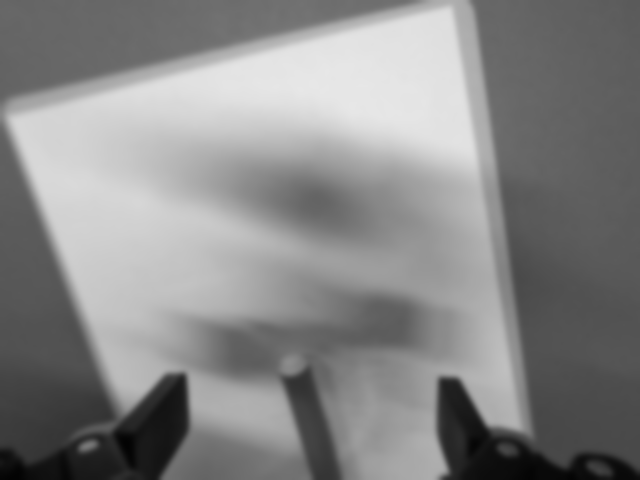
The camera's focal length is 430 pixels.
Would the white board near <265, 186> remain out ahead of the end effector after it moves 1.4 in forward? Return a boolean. True
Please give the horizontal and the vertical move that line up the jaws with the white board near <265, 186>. 1.1 in to the left, then 3.0 in up
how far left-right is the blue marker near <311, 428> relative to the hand 0.2 in to the left
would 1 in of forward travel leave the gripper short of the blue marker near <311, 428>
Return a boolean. True
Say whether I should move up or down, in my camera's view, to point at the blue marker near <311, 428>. Down
